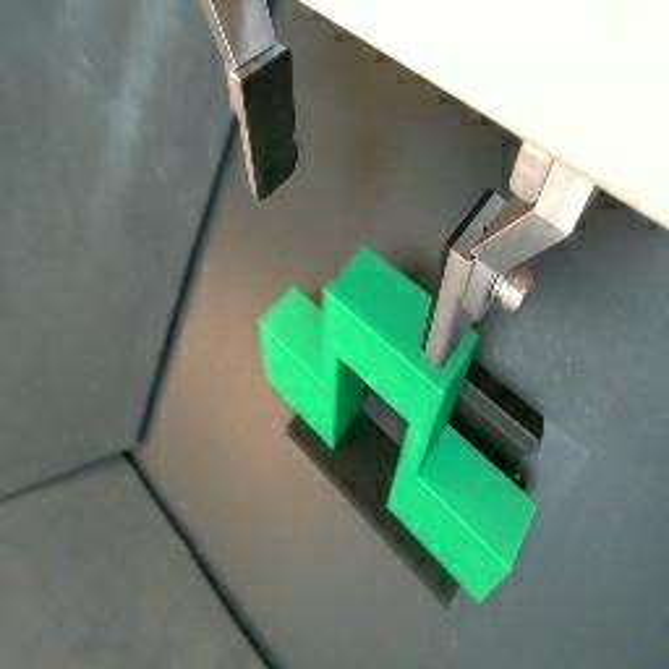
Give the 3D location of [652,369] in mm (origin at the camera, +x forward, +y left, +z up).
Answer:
(198, -159, -13)

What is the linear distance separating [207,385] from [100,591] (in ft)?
0.51

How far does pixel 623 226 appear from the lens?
0.20 m

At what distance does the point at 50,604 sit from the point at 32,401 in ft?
0.42

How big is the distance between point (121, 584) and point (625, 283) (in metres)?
0.39

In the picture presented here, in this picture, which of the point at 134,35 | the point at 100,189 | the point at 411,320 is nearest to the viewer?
the point at 411,320

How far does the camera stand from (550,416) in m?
0.22

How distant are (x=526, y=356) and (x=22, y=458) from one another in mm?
415

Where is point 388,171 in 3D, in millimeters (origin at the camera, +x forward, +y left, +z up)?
(261, -39, 78)

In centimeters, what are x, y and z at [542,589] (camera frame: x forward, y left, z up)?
(22.4, -12.0, -10.7)

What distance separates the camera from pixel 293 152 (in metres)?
0.16

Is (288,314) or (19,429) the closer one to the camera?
(288,314)

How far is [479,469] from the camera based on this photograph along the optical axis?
7.92 inches

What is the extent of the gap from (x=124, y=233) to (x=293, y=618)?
0.857 feet

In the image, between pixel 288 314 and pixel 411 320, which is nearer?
pixel 411 320

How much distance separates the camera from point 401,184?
0.843 ft

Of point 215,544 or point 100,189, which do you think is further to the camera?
point 215,544

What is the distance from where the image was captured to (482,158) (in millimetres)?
233

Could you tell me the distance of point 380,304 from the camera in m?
0.17

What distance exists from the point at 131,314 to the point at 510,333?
0.963ft

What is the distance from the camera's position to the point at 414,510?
0.21 meters

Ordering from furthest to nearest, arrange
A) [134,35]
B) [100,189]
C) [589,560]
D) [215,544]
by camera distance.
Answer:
[215,544] > [100,189] > [134,35] > [589,560]

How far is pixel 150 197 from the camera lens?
1.049 feet
